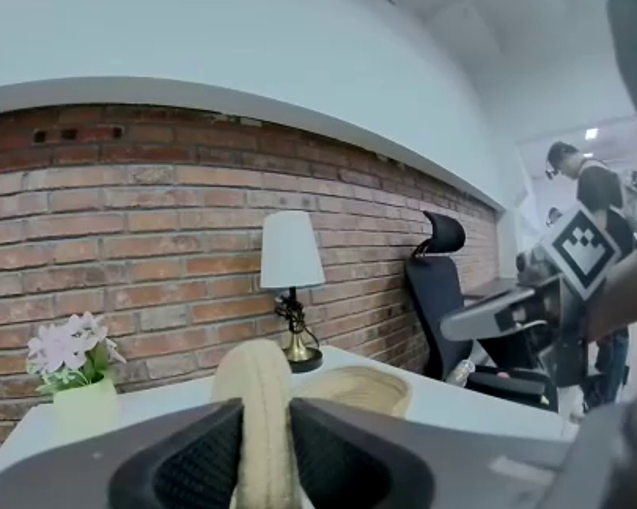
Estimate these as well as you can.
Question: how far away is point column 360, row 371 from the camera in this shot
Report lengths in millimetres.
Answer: 373 millimetres

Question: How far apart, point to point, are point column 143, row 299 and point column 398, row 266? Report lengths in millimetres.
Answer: 968 millimetres

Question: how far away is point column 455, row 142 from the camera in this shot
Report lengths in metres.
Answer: 1.380 metres

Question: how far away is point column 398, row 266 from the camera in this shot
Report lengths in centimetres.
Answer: 105.7 centimetres

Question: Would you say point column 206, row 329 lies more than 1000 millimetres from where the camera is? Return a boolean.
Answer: False

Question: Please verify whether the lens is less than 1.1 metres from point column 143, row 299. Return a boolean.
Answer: True

